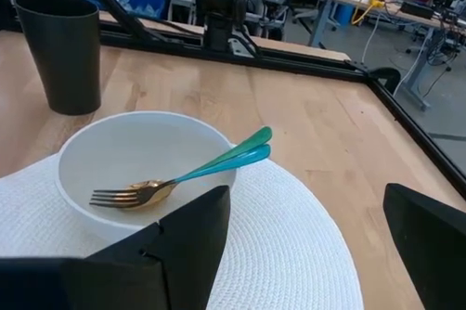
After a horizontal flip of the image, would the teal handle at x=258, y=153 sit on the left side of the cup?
Yes.

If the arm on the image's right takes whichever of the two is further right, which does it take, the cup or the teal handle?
The teal handle.

